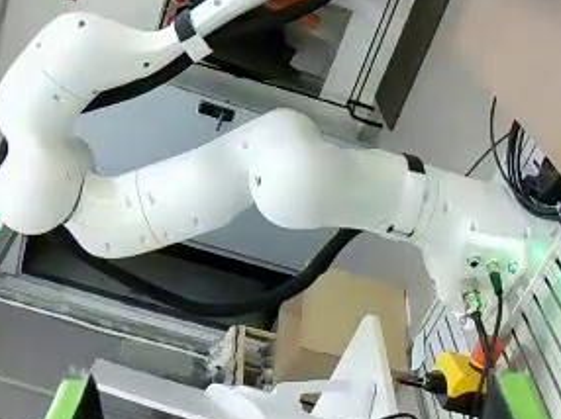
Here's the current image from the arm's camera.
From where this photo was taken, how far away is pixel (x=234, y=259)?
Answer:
Somewhere near 5.06 m.
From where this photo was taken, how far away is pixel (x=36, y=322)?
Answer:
Somewhere near 3.72 m.
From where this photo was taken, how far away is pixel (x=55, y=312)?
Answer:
Somewhere near 3.81 m.
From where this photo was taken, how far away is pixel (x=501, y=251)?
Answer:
Somewhere near 0.91 m.
